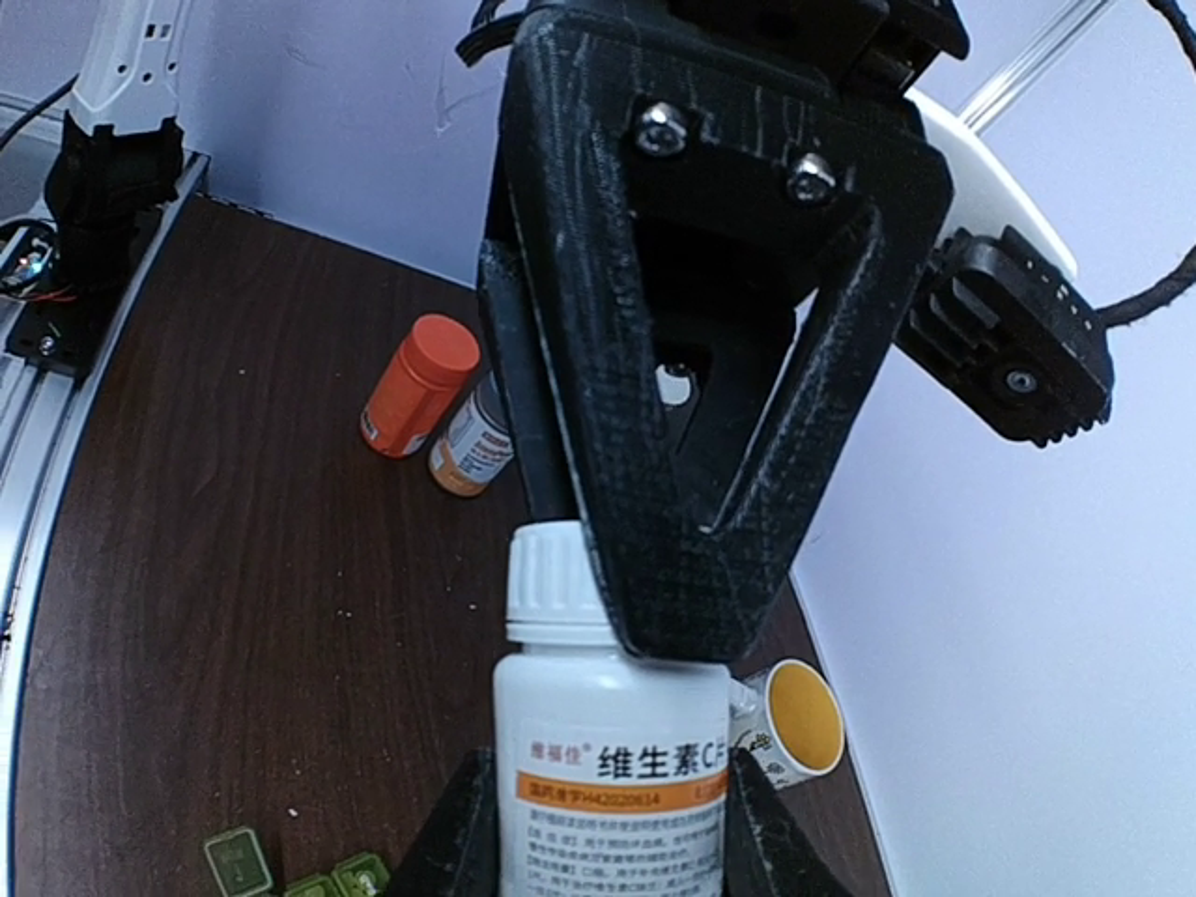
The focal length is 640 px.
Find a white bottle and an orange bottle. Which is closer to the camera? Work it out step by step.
White bottle: pixel (612, 739), depth ≈ 6.8 cm
Orange bottle: pixel (438, 355), depth ≈ 40.6 cm
Depths: 6.8 < 40.6
Closer: white bottle
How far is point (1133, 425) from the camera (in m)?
0.465
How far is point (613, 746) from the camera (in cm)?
6.7
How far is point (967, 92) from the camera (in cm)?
62.5
